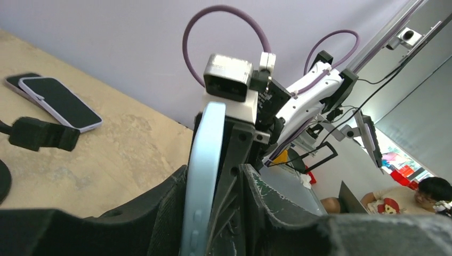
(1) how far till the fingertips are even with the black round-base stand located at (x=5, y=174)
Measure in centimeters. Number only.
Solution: 8.0
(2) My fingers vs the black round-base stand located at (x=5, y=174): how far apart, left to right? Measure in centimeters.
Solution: left: 29.2
